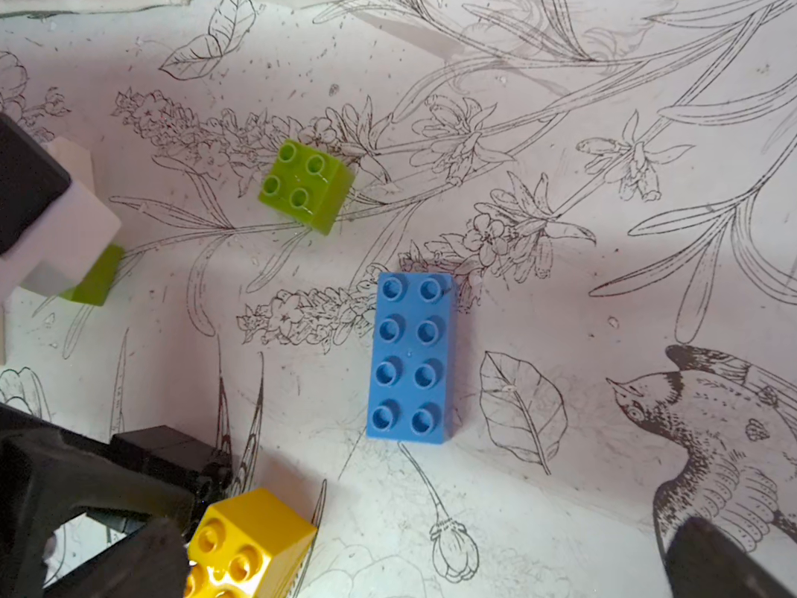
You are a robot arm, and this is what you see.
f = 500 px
For a two-finger grasp, how wide is the long blue studded plastic brick @ (410, 364)? Measure in cm.
=> 3.2
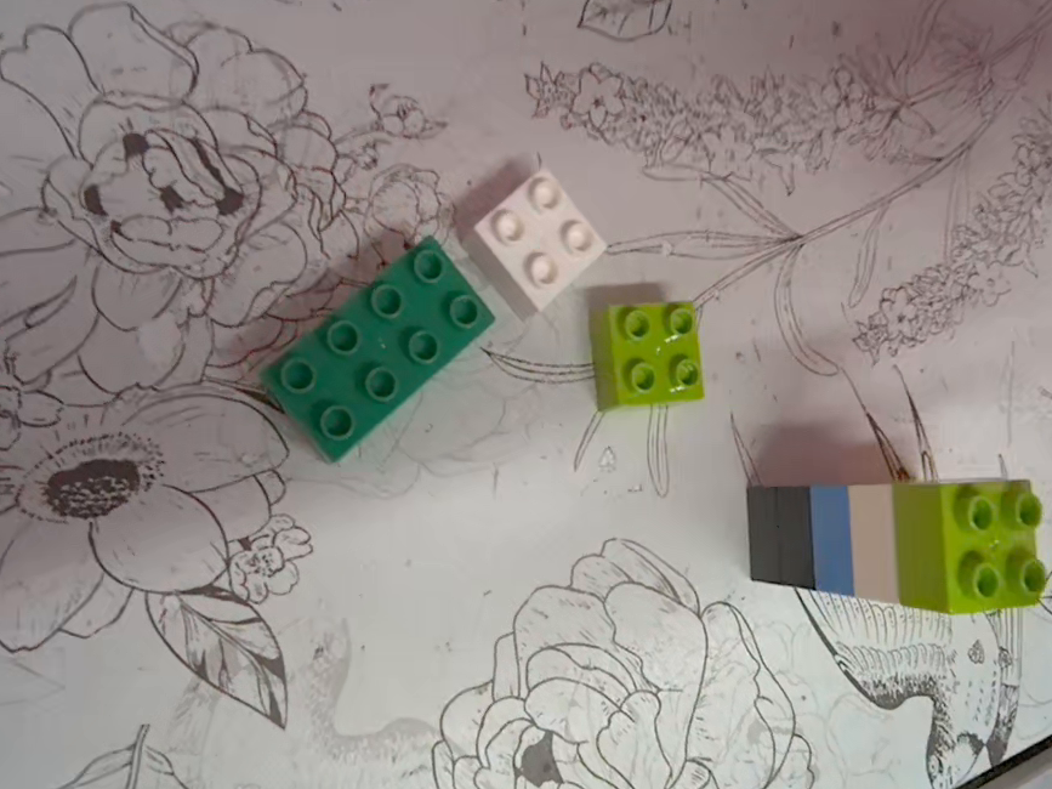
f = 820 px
For a two-finger grasp, how wide is the white square brick @ (538, 243)? Measure in cm.
=> 3.5
